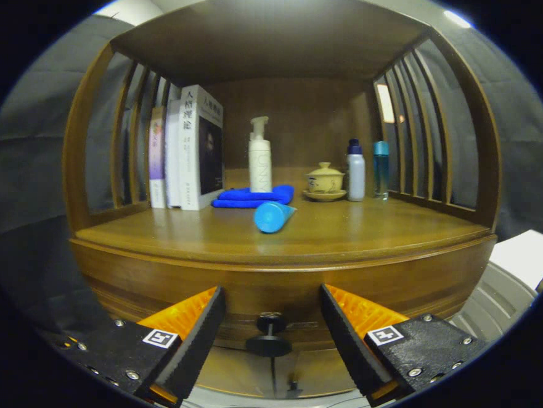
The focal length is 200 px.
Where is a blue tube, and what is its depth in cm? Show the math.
Position in the image: (274, 216)
Opposite edges: (254, 212), (286, 222)
Size in the image = sqrt((286 - 254)^2 + (222 - 212)^2) = 34 px
Actual size: about 3.4 cm
Distance = focal length * actual size / size in the image = 200 * 3.4 / 34 = 20.0 cm
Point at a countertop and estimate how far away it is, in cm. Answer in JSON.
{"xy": [363, 236], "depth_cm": 17.5}
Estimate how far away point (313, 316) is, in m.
0.140
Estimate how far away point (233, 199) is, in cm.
35.8
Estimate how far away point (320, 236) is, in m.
0.185
